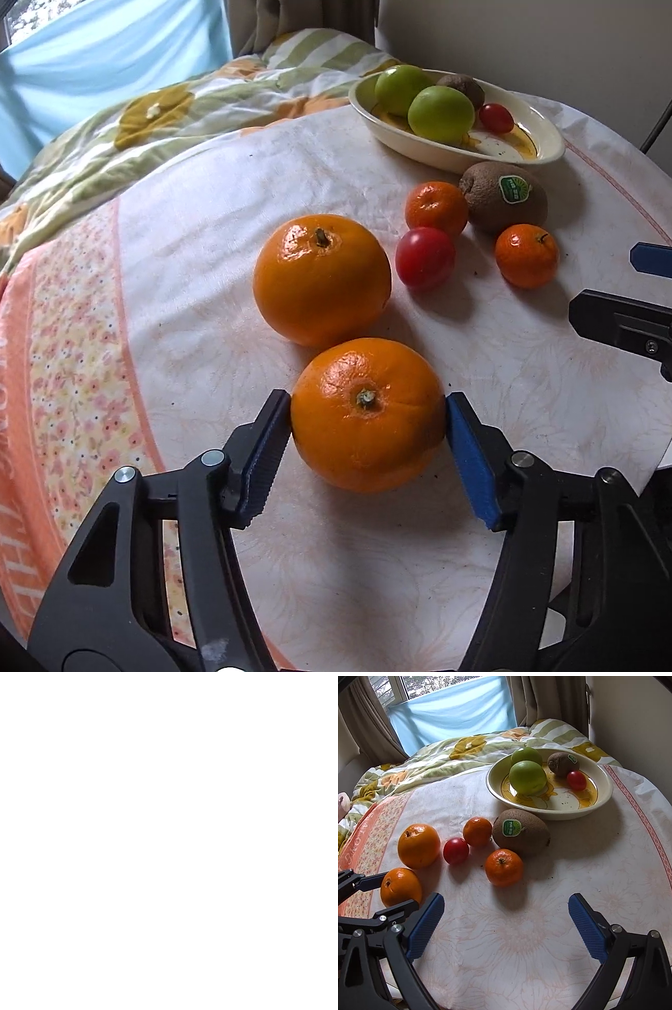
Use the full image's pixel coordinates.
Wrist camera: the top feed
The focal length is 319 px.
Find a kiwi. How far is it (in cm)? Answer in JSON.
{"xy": [505, 197], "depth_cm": 16.6}
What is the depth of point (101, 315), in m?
0.152
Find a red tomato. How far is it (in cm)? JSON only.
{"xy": [425, 257], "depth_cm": 15.2}
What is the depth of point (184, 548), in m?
0.043
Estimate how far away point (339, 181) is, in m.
0.211
